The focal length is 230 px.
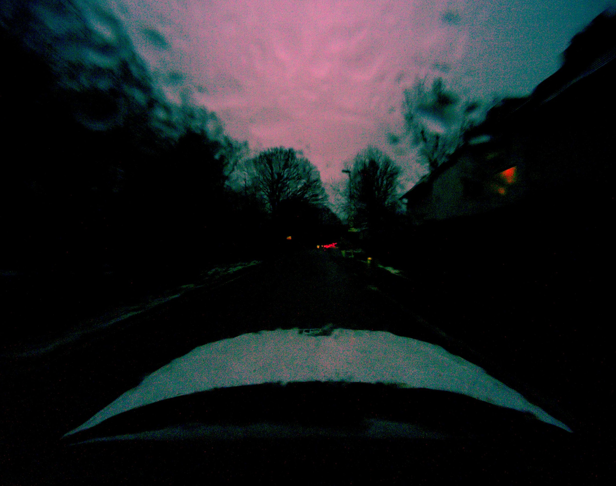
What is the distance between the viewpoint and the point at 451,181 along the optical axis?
43.9 feet

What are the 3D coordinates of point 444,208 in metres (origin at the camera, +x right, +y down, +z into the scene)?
(7.64, -1.86, 13.29)

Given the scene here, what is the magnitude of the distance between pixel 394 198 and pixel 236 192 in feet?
51.0

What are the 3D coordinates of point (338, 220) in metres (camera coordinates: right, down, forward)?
(2.32, -1.85, 20.25)

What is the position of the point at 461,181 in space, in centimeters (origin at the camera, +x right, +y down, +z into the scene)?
(869, -344, 1338)

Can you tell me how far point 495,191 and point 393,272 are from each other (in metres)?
7.98

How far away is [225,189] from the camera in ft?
52.7

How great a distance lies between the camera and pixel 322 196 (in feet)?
134

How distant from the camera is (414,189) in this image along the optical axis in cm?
1484

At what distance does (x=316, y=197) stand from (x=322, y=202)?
615 centimetres

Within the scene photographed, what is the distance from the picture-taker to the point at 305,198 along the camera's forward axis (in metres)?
37.1

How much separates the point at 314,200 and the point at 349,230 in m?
17.5

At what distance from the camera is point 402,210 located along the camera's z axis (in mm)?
24424

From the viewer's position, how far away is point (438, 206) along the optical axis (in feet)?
43.6

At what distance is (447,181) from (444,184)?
293 millimetres

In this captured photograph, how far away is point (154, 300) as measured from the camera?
6519 millimetres

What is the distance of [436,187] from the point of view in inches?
526
